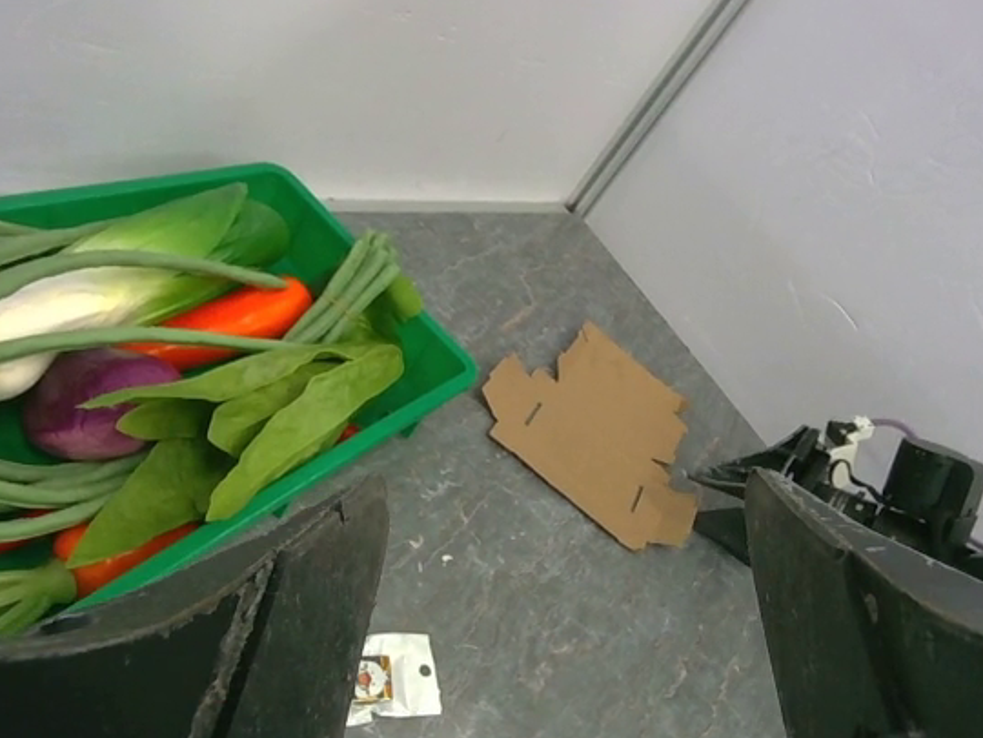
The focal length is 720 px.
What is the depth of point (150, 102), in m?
0.514
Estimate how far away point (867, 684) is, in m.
0.087
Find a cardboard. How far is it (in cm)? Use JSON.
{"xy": [601, 430], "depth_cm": 70.7}
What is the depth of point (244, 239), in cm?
48.0
